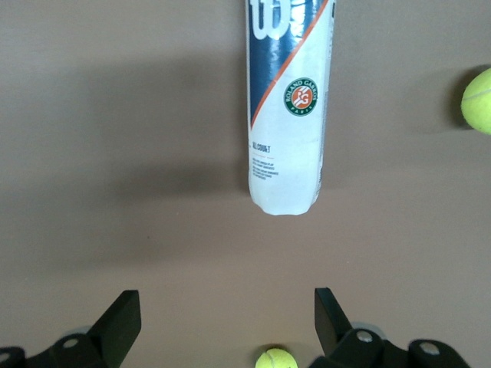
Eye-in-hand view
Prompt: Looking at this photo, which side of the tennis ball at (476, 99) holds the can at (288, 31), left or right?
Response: left

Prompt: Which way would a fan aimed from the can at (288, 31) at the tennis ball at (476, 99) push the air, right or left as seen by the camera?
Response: right

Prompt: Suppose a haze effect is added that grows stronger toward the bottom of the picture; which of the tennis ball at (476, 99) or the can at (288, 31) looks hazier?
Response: the tennis ball

